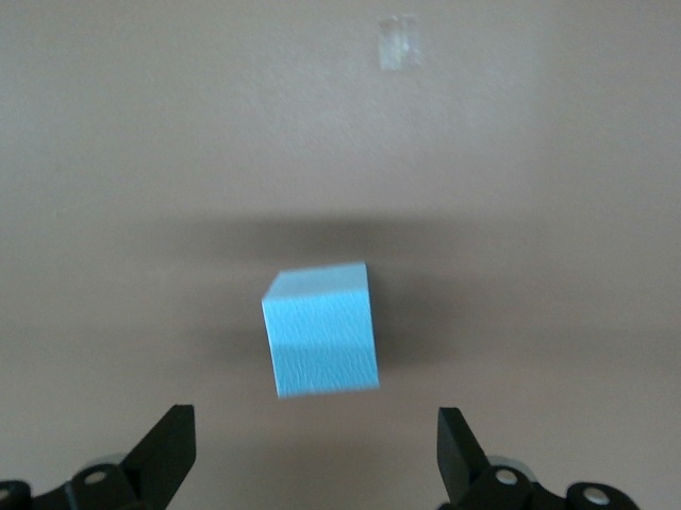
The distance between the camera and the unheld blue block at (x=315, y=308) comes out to 22.7 cm.
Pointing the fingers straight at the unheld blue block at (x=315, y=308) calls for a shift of 0.5 cm to the left and 3.0 cm up.
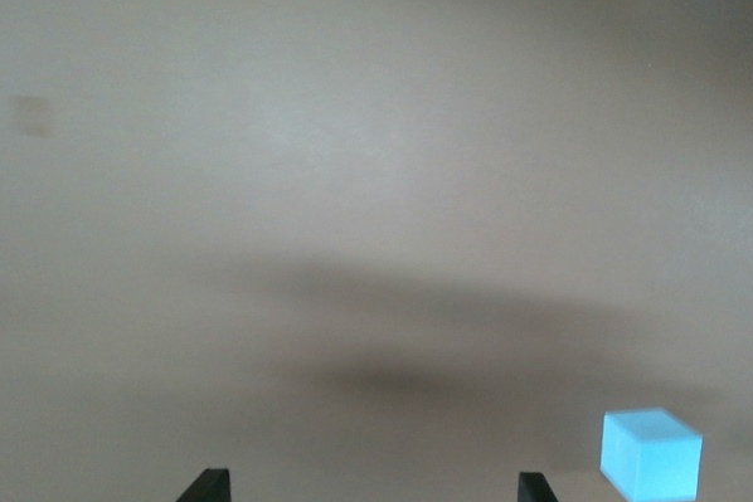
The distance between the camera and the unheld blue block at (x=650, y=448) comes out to 39.1 cm.
